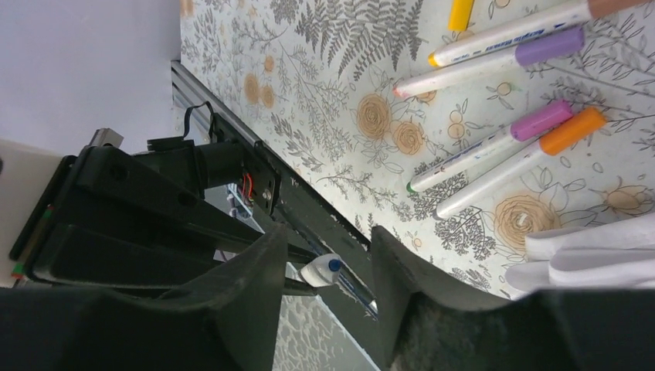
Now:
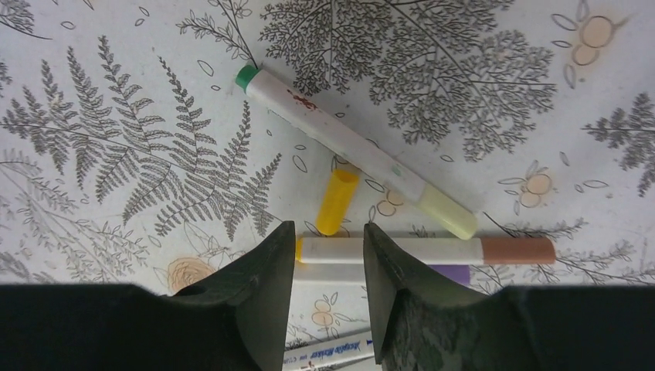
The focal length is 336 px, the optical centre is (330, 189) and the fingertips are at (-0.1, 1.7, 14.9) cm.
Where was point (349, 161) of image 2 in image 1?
out of view
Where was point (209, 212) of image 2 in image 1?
[383, 51]
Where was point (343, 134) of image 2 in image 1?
out of view
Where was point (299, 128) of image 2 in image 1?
out of view
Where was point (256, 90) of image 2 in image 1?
out of view
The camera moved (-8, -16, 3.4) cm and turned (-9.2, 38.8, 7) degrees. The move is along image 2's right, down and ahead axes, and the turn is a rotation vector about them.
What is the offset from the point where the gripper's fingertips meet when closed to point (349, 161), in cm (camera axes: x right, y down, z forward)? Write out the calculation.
Same point in image 1: out of view, so can't triangulate
Depth ≈ 14.4 cm
Right of the camera = (x − centre x) × depth ÷ focal length = (349 − 330) × 14.4 ÷ 336 = 0.8 cm
Down from the camera = (y − centre y) × depth ÷ focal length = (161 − 189) × 14.4 ÷ 336 = -1.2 cm
Offset = (right, down, depth) − fingertips = (0.8, -1.2, 14.4) − (-0.1, 1.7, 14.9) = (0.9, -2.9, -0.5) cm
Would the fingertips close on that exact spot? no
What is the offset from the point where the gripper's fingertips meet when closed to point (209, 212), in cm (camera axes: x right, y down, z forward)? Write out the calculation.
Same point in image 1: (383, 51)
Lens distortion: small
Without the rotation = (383, 51) rotated by (9.2, -38.8, -7) degrees = (102, -40)
Disparity in y = -40 − 212 = -252 px
Pixels from centre = -40 − 189 = -229 px
Depth = (focal length × move down − pixels from centre × move ahead) ÷ disparity = (336 × (-16) − (-229) × 3.4) ÷ (-252) = (-5376 − (-778.6)) ÷ (-252) = -4597.4 ÷ (-252) = 18.2 cm
Right of the camera = (x − centre x) × depth ÷ focal length = (209 − 330) × 18.2 ÷ 336 = -6.6 cm
Down from the camera = (y − centre y) × depth ÷ focal length = (212 − 189) × 18.2 ÷ 336 = 1.2 cm
Offset = (right, down, depth) − fingertips = (-6.6, 1.2, 18.2) − (-0.1, 1.7, 14.9) = (-6.5, -0.5, 3.3) cm
Would the fingertips close on that exact spot? no
